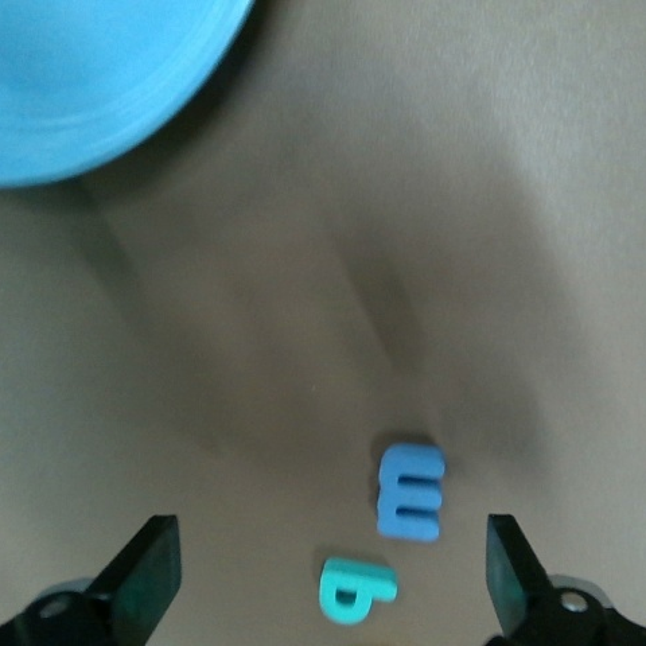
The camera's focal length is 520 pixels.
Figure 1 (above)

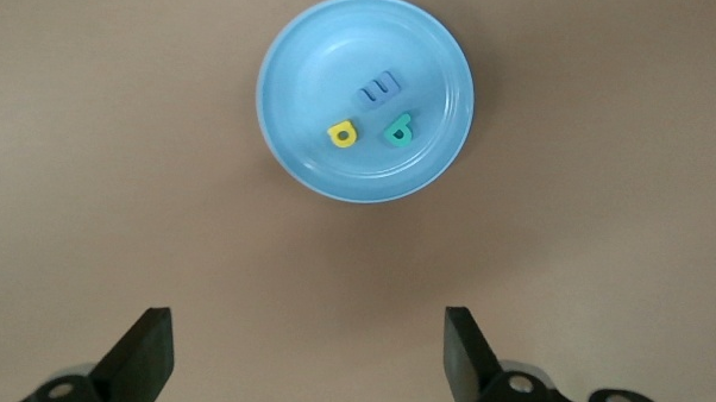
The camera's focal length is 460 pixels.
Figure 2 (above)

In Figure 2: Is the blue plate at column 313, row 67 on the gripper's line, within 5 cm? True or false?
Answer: false
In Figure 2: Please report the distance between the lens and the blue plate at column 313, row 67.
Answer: 43.2 cm.
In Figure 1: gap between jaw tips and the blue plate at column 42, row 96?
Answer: 16.7 cm from the fingertips.
